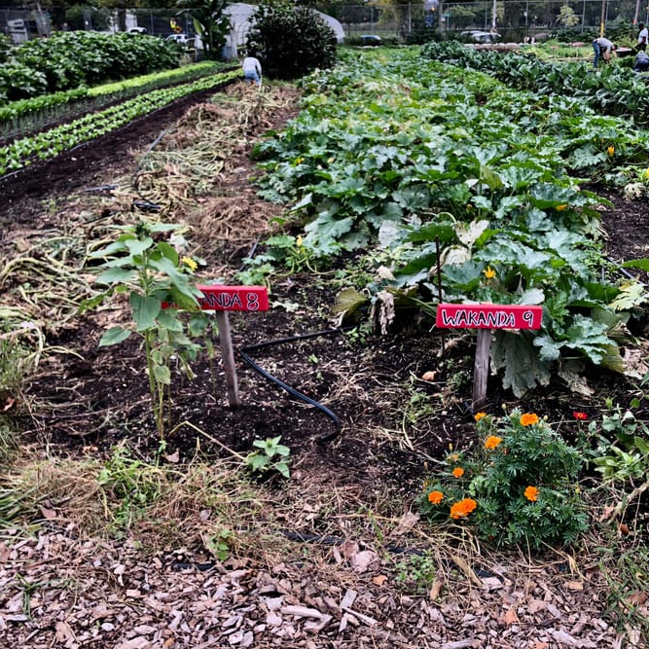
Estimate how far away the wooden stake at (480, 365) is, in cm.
277.2
